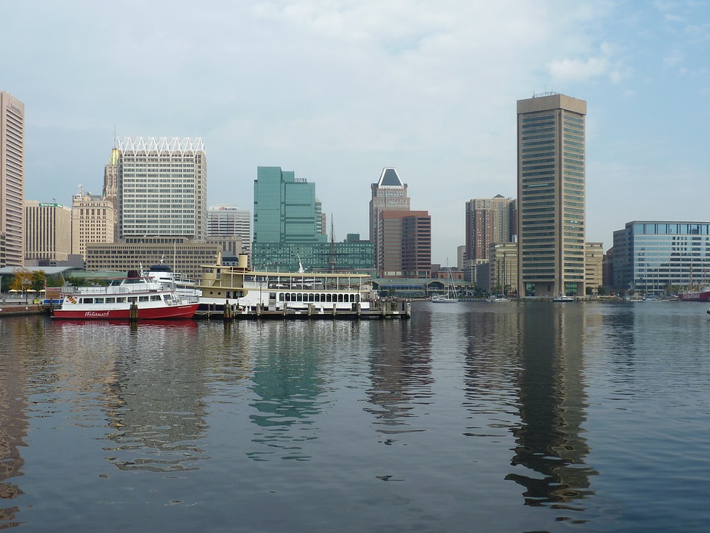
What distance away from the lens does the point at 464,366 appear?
4820 cm

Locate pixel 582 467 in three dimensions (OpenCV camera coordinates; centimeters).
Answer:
(677, 601, 1996)

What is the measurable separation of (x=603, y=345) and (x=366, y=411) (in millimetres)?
45028

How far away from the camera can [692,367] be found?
47.1m

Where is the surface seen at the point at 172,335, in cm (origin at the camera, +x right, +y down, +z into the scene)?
(-2089, 799, 7723)

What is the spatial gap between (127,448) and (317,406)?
10.2 meters

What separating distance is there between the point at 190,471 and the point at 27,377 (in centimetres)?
2528

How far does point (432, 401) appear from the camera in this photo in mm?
32361

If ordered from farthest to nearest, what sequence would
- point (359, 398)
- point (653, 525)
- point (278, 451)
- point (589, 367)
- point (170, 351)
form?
1. point (170, 351)
2. point (589, 367)
3. point (359, 398)
4. point (278, 451)
5. point (653, 525)

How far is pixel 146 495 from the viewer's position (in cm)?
1705

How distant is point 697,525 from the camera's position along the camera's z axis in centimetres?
1511

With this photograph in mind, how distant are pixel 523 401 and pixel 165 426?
16.9 metres

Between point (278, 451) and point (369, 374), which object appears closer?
point (278, 451)

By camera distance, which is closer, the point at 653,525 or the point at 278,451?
the point at 653,525

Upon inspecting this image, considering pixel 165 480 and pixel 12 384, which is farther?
pixel 12 384

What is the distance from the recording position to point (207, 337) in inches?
2925

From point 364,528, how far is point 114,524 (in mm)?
5632

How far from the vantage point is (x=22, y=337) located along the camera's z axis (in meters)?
74.2

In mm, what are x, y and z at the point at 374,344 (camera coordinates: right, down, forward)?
(1962, 7901, 67861)

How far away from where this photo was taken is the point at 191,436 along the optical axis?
23920 millimetres

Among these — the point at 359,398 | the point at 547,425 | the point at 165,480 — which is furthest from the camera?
the point at 359,398

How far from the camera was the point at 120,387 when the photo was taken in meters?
35.7

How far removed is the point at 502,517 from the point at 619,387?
24.5 meters
